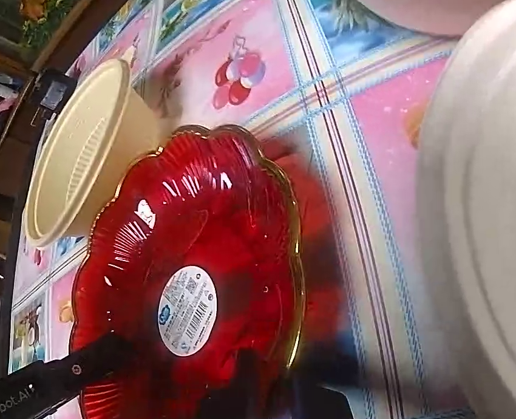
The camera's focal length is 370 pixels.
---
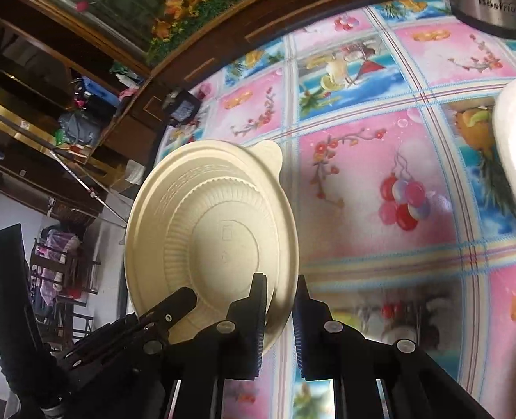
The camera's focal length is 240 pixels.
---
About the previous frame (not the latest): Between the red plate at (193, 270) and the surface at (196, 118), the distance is 9.8 cm.
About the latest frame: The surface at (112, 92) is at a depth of 114.8 cm.
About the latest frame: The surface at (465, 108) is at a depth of 13.6 cm.
